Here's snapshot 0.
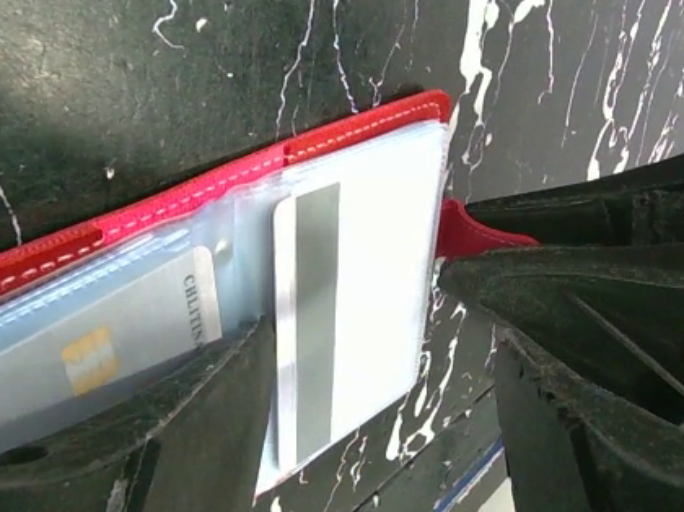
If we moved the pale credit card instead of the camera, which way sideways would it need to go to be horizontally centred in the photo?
right
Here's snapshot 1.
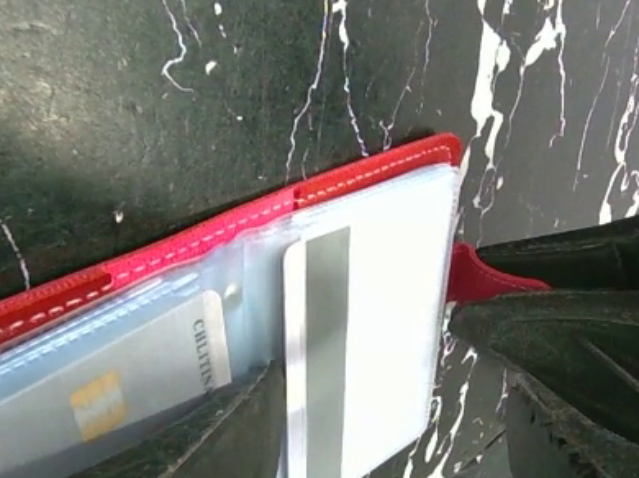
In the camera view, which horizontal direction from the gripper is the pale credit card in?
left
